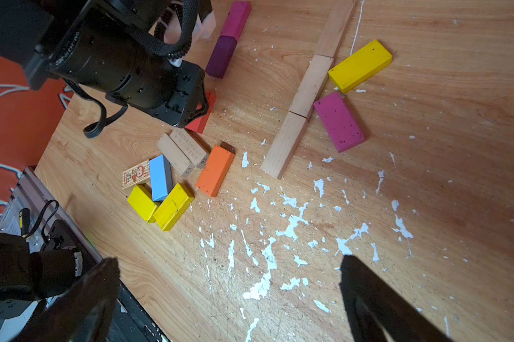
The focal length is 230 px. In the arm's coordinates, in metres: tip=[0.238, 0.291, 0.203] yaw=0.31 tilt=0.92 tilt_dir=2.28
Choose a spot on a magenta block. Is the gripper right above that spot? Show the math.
Magenta block: pixel (236, 19)
Where the gripper would land: (311, 246)
Error right in the picture ~ -0.078 m
Error up in the picture ~ 0.310 m
Picture right, in the arm's axes = (cos(yaw), sin(yaw)) = (cos(0.31), sin(0.31)) = (0.952, 0.305)
Picture up, in the arm's axes = (-sin(yaw), cos(yaw)) = (-0.305, 0.952)
Move = error right * picture right + error up * picture up = -0.078 * (0.952, 0.305) + 0.310 * (-0.305, 0.952) = (-0.169, 0.271) m
Goal = tip + move = (0.238, 0.291) + (-0.169, 0.271) = (0.069, 0.562) m
Distance to move = sqrt((-0.169)**2 + 0.271**2) = 0.319 m
Lined up (within 0.02 m)? 0.319 >= 0.02, so no
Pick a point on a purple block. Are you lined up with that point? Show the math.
Purple block: pixel (345, 133)
Where the gripper would land: (311, 246)
Error right in the picture ~ 0.049 m
Error up in the picture ~ 0.108 m
Picture right, in the arm's axes = (cos(yaw), sin(yaw)) = (cos(0.31), sin(0.31)) = (0.952, 0.305)
Picture up, in the arm's axes = (-sin(yaw), cos(yaw)) = (-0.305, 0.952)
Move = error right * picture right + error up * picture up = 0.049 * (0.952, 0.305) + 0.108 * (-0.305, 0.952) = (0.014, 0.118) m
Goal = tip + move = (0.238, 0.291) + (0.014, 0.118) = (0.252, 0.409) m
Distance to move = sqrt(0.014**2 + 0.118**2) = 0.119 m
Lined up (within 0.02 m)? 0.119 >= 0.02, so no
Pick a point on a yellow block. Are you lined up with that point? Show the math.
Yellow block: pixel (373, 58)
Where the gripper would land: (311, 246)
Error right in the picture ~ 0.090 m
Error up in the picture ~ 0.186 m
Picture right, in the arm's axes = (cos(yaw), sin(yaw)) = (cos(0.31), sin(0.31)) = (0.952, 0.305)
Picture up, in the arm's axes = (-sin(yaw), cos(yaw)) = (-0.305, 0.952)
Move = error right * picture right + error up * picture up = 0.090 * (0.952, 0.305) + 0.186 * (-0.305, 0.952) = (0.029, 0.205) m
Goal = tip + move = (0.238, 0.291) + (0.029, 0.205) = (0.267, 0.496) m
Distance to move = sqrt(0.029**2 + 0.205**2) = 0.207 m
Lined up (within 0.02 m)? 0.207 >= 0.02, so no
